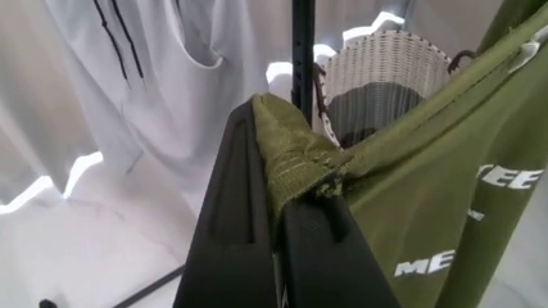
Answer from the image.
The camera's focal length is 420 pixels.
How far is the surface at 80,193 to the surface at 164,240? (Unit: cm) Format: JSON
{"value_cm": 36.1}
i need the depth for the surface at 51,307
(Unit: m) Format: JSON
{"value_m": 1.058}
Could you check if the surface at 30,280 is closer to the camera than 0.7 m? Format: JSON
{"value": false}
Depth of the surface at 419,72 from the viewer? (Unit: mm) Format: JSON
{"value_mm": 1086}
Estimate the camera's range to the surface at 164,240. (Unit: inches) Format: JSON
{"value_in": 47.7}
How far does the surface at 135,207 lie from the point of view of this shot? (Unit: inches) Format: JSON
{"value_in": 50.8}
